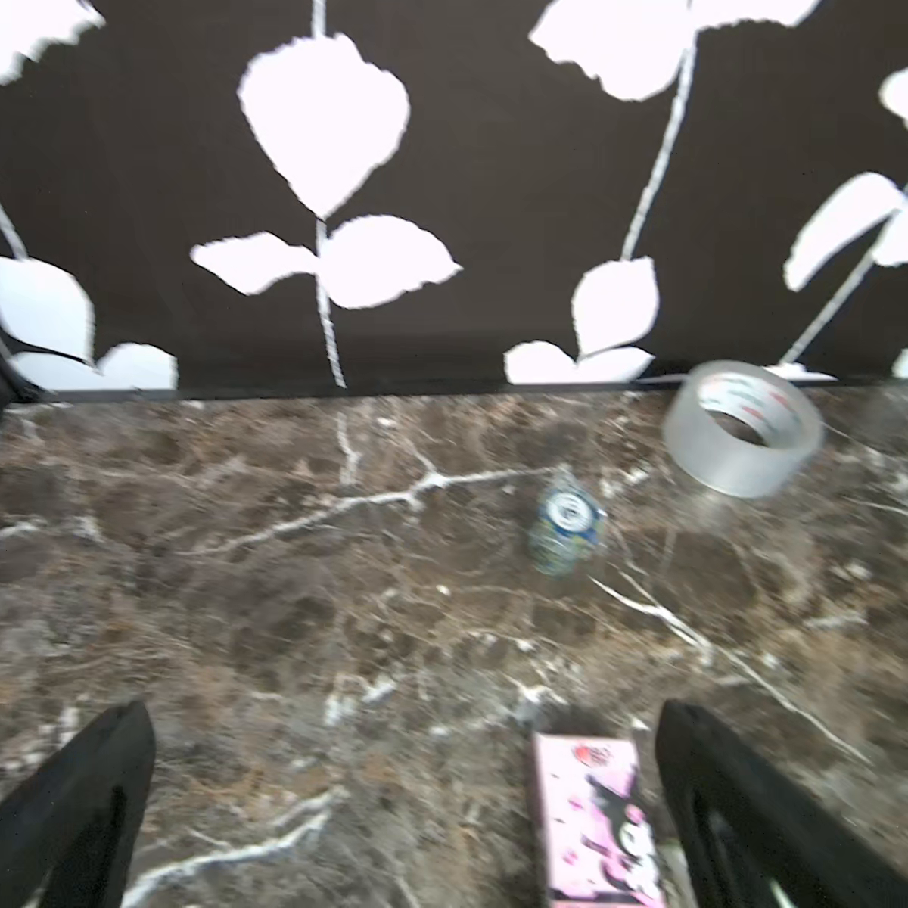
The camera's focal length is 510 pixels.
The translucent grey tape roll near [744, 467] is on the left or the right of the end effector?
In this image, the translucent grey tape roll near [744, 467] sits on the gripper's right.
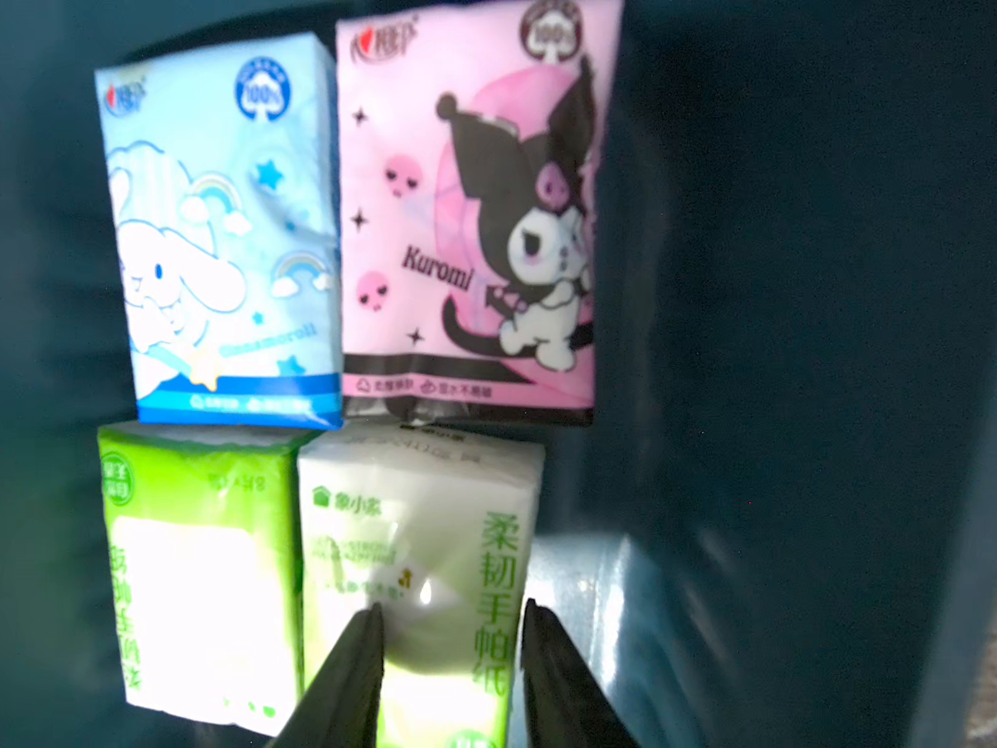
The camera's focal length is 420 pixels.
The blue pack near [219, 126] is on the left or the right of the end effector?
In this image, the blue pack near [219, 126] sits on the gripper's left.
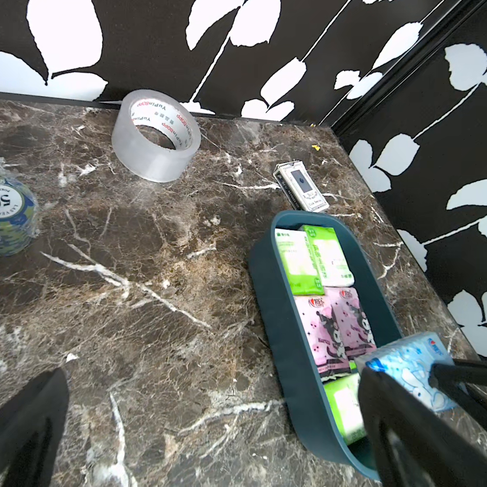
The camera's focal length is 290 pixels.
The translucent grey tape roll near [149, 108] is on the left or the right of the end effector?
In this image, the translucent grey tape roll near [149, 108] sits on the gripper's left.
